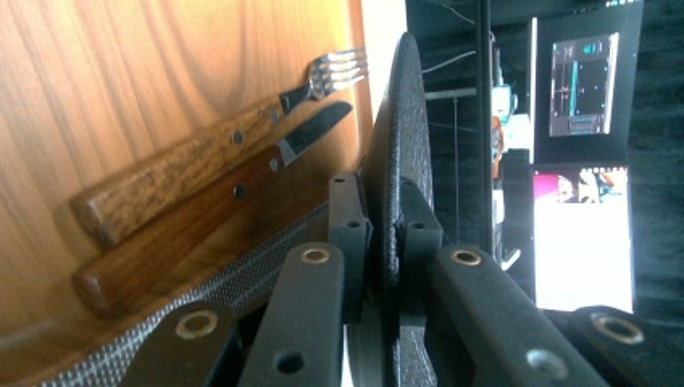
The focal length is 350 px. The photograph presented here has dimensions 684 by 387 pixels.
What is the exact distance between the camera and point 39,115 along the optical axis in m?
0.09

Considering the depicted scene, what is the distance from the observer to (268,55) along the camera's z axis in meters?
0.17

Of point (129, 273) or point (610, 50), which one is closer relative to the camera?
point (129, 273)

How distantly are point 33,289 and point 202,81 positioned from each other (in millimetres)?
87

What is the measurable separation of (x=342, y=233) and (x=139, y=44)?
9.3 cm

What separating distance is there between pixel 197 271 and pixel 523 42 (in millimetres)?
1807

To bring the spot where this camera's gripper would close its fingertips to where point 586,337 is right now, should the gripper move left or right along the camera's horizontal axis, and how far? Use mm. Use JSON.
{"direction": "right", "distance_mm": 30}

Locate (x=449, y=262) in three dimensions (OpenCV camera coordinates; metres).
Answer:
(0.022, 0.014, 0.072)

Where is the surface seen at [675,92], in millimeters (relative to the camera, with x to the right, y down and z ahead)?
(1469, -443, 1536)

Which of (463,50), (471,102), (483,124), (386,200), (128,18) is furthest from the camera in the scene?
(471,102)

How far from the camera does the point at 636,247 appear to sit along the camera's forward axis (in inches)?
67.17

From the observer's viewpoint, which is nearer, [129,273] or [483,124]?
[129,273]

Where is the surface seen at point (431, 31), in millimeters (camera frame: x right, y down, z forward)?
(383, -687, 1480)

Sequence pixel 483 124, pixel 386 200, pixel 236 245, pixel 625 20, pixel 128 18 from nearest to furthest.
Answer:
pixel 386 200 < pixel 128 18 < pixel 236 245 < pixel 483 124 < pixel 625 20

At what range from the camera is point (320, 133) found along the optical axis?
8.32 inches

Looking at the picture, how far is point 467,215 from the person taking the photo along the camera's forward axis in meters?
1.79

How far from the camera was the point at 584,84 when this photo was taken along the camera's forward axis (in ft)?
4.34

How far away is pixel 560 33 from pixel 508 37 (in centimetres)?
30.0

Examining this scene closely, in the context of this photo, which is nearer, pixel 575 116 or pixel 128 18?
pixel 128 18

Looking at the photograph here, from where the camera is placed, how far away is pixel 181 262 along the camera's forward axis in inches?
4.92

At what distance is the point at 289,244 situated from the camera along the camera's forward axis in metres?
0.16

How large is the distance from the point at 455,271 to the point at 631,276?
1802 mm

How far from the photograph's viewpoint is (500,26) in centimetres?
143.9

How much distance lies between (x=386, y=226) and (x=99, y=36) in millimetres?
99

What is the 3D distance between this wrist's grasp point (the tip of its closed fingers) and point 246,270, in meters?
0.06

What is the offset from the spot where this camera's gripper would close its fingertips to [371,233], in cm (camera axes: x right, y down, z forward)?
(-0.1, 0.3, -2.4)

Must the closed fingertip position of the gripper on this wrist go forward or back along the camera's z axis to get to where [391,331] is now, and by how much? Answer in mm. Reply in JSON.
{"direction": "back", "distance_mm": 33}
